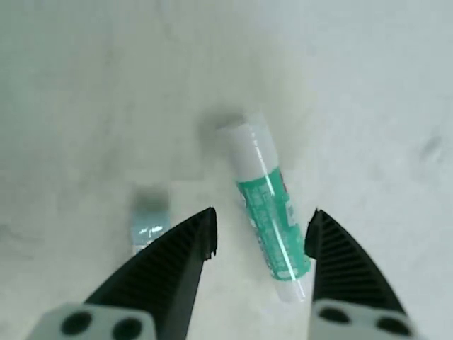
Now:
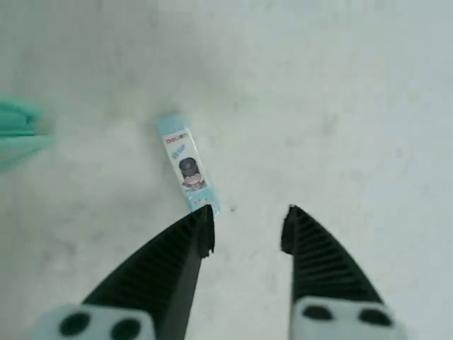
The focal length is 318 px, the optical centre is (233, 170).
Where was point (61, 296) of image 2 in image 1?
out of view
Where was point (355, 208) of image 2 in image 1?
out of view
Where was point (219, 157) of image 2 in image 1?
hidden
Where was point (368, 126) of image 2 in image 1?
hidden
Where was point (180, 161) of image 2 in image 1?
hidden
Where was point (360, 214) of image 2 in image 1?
out of view
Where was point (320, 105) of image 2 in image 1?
hidden
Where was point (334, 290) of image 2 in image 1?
on the gripper
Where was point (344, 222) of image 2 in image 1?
out of view
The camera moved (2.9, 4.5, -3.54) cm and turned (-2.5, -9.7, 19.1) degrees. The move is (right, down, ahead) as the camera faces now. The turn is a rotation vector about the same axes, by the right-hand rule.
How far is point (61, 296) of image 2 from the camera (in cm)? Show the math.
Match in image 1: out of view, so can't triangulate
Depth ≈ 19.4 cm
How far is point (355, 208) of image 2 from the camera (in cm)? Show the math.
Match in image 1: out of view, so can't triangulate
Depth ≈ 19.7 cm
